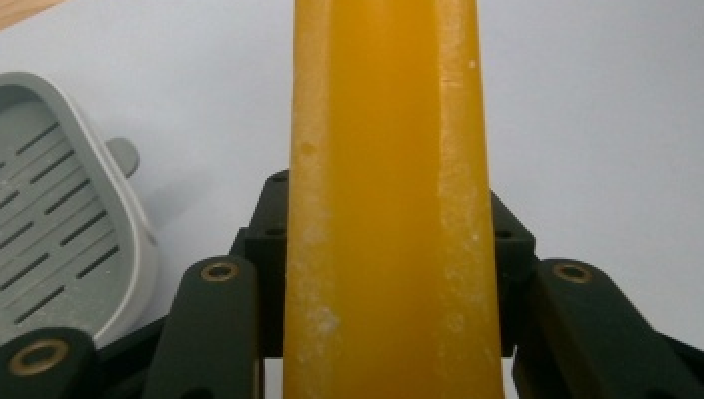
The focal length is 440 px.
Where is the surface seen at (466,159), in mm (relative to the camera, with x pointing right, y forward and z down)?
(20, 78, -7)

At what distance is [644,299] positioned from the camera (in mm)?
226

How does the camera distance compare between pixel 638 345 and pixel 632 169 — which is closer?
pixel 638 345

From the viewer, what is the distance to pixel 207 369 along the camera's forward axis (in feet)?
0.18

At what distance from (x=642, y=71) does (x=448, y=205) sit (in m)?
0.28

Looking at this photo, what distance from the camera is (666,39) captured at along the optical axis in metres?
0.29

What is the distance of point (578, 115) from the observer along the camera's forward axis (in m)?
0.26

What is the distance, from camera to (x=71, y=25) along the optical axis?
25.5cm

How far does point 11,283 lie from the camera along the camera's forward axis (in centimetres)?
17.2

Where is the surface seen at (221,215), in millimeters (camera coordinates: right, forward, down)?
(-67, 222, 8)

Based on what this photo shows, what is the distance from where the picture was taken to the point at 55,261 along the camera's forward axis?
173 mm

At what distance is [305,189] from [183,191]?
169 millimetres

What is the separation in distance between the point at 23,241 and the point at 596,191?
283 millimetres

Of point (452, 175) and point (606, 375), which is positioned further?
point (452, 175)

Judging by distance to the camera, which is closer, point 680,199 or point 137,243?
point 137,243

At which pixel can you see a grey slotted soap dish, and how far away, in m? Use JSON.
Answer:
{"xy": [27, 215], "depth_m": 0.178}

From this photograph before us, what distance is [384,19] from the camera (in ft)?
0.27

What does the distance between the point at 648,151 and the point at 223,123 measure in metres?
0.25

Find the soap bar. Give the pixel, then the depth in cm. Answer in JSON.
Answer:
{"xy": [390, 175], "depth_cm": 7.5}
